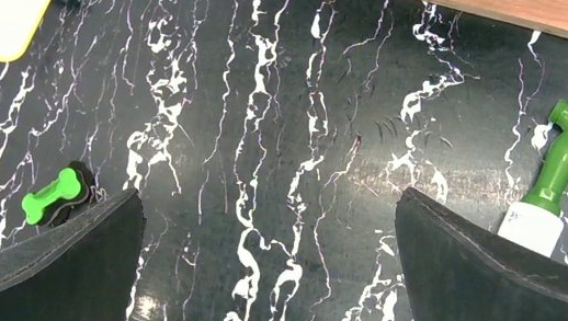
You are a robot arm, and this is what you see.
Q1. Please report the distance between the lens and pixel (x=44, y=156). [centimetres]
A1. around 54.5 centimetres

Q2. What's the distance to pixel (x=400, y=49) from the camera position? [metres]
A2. around 0.439 metres

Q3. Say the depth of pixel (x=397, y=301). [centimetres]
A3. around 40.0 centimetres

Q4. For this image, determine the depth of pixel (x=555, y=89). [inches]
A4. around 15.4 inches

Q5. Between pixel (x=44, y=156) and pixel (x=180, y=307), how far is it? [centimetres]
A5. around 24.6 centimetres

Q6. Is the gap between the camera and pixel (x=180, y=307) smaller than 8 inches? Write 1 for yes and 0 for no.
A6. 0

